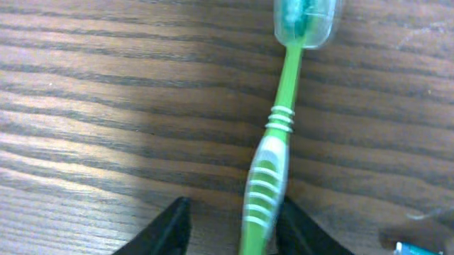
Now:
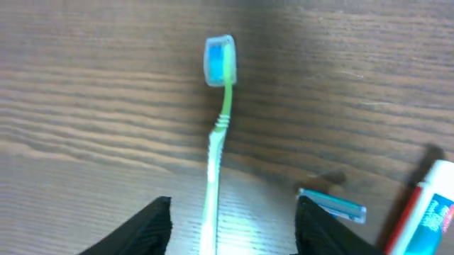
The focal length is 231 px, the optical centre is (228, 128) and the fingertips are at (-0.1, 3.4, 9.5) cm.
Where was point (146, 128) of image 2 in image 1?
[104, 126]
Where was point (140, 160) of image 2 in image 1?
[96, 185]
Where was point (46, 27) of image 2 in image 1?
out of view
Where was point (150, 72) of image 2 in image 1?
[109, 19]
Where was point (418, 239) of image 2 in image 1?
out of view
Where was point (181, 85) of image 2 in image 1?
[171, 45]
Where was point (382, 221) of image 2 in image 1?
out of view
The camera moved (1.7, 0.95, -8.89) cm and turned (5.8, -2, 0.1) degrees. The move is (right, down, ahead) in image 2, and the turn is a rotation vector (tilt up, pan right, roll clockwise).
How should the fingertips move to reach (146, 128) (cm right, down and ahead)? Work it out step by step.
In image 1: (104, 126)
Lens distortion: small
With the camera's turn undone = (104, 126) rotated by (-5.8, 2, -0.1) degrees = (114, 149)
Disparity in x = 114 - 146 = -32 px
Pixels from centre = 114 - 228 = -114 px
Depth = (focal length × move right - pixels from centre × move ahead) / disparity = (231 × 1.7 - (-114) × (-8.89)) / (-32) = (392.7 - 1013.46) / (-32) = -620.76 / (-32) = 19.4 cm
Right of the camera = (x - centre x) × depth / focal length = (146 - 228) × 19.4 / 231 = -6.9 cm
Down from the camera = (y - centre y) × depth / focal length = (128 - 128) × 19.4 / 231 = 0.0 cm
From the fingertips = (right, down, depth) - fingertips = (-6.9, 0.0, 19.4) - (-0.1, 3.4, 9.5) = (-6.8, -3.4, 9.9) cm
Between the fingers? no
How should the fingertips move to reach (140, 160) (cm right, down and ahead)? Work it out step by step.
In image 1: (96, 185)
Lens distortion: small
With the camera's turn undone = (96, 185) rotated by (-5.8, 2, -0.1) degrees = (103, 209)
Disparity in y = 209 - 160 = 49 px
Pixels from centre = 209 - 128 = 81 px
Depth = (focal length × move down - pixels from centre × move ahead) / disparity = (231 × 0.95 - 81 × (-8.89)) / 49 = (219.45 - (-720.09)) / 49 = 939.54 / 49 = 19.2 cm
Right of the camera = (x - centre x) × depth / focal length = (140 - 228) × 19.2 / 231 = -7.3 cm
Down from the camera = (y - centre y) × depth / focal length = (160 - 128) × 19.2 / 231 = 2.7 cm
From the fingertips = (right, down, depth) - fingertips = (-7.3, 2.7, 19.2) - (-0.1, 3.4, 9.5) = (-7.2, -0.7, 9.7) cm
Between the fingers? no
